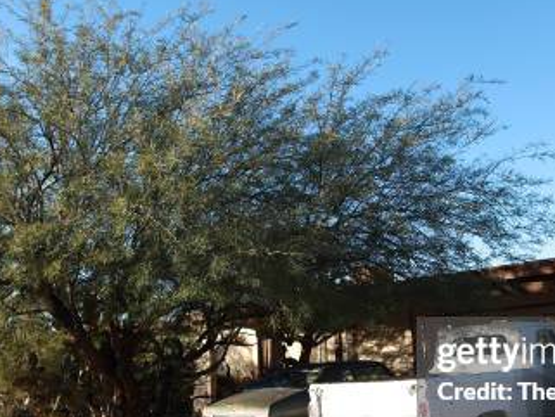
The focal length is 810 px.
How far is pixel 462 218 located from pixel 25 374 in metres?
9.25

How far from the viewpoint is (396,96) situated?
15.9 meters

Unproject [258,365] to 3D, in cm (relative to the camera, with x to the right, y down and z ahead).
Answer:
(-51, 424, 2177)

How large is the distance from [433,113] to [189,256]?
6.56m

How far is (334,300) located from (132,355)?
165 inches

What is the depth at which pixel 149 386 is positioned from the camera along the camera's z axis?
16.7m

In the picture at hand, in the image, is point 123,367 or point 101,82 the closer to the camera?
point 101,82

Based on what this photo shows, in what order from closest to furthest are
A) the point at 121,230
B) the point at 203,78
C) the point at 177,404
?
the point at 121,230
the point at 203,78
the point at 177,404

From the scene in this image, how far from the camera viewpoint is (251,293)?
1298cm

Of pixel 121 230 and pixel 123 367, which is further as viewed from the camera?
pixel 123 367

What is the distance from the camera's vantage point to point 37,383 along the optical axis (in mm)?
16706

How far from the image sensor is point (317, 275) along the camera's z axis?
13.6 meters

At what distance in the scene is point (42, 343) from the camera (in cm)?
1520

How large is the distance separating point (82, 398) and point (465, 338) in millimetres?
8798

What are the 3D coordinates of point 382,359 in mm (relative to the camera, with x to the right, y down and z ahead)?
(2585, 3685, 19660)

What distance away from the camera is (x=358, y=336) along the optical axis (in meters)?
20.2

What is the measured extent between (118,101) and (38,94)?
1.17m

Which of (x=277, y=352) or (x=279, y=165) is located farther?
(x=277, y=352)

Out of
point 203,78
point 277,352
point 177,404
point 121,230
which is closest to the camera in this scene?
point 121,230

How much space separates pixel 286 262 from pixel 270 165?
1.79 meters

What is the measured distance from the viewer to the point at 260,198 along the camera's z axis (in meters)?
13.4

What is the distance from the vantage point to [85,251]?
11633mm

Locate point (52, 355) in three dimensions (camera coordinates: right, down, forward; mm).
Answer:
(-4362, 2864, 15938)
